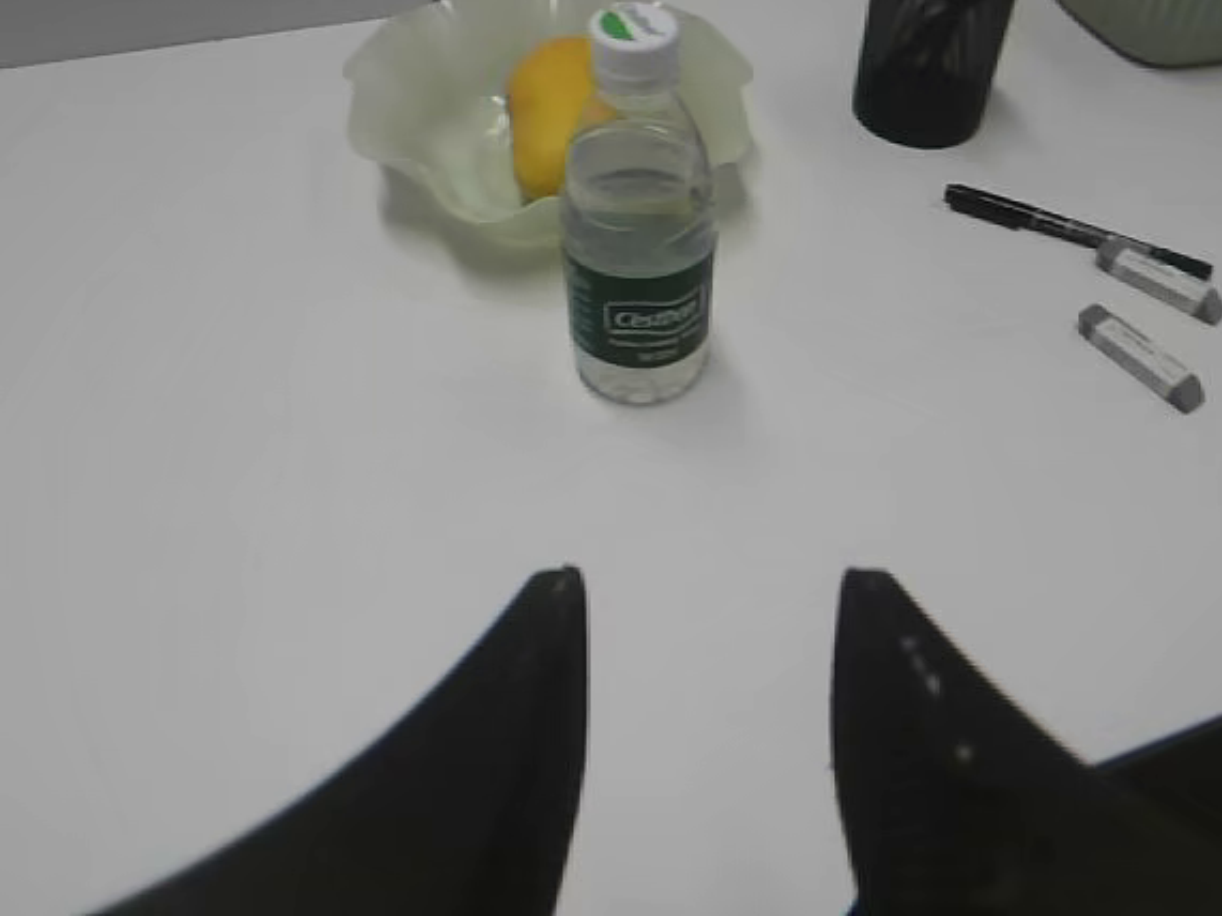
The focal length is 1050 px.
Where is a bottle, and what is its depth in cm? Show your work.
Location: (638, 236)
Edge pixels: (561, 207), (710, 198)
Apparent span = sqrt((710 - 561)^2 + (207 - 198)^2) = 149 px
Physical span ≈ 5.8 cm
Distance = focal length * physical span / apparent span = 1050 * 5.8 / 149 = 40.9 cm
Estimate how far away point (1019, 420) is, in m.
0.470
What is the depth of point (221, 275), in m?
0.512
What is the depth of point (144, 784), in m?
0.346
